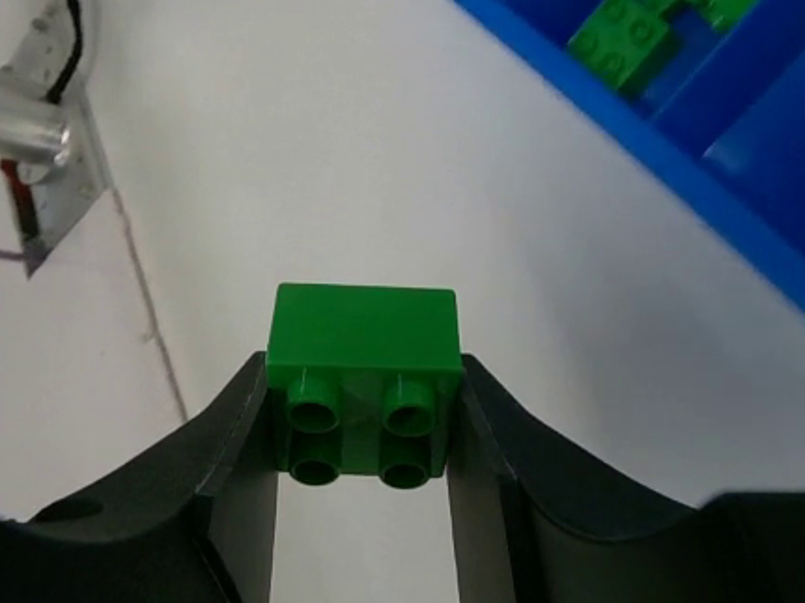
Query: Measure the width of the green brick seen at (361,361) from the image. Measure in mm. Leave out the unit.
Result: 31
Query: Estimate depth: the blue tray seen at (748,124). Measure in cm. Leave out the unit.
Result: 27.7
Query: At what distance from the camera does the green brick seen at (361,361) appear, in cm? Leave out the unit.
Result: 11.8
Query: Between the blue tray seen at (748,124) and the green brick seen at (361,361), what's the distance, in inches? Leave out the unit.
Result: 8.8
